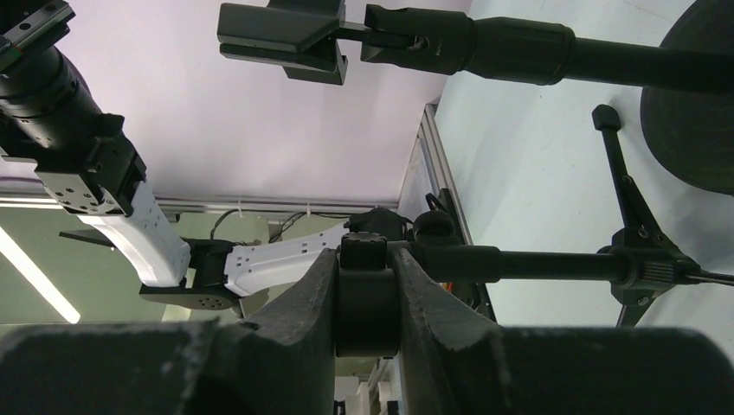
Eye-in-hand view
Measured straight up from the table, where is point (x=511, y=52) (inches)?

It's 5.3in up.

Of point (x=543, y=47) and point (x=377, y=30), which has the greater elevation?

Point (x=377, y=30) is higher.

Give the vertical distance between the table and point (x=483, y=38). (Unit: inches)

It's 5.8in up.

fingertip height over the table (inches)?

The tips are 7.3in up.

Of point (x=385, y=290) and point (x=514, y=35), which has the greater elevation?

It's point (x=385, y=290).

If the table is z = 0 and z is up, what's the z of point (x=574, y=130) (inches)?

Its height is 0.0in.

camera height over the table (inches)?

The camera is at 8.3in.

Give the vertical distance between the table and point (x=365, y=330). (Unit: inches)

It's 7.6in up.

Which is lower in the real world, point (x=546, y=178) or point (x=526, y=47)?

Point (x=546, y=178) is lower.

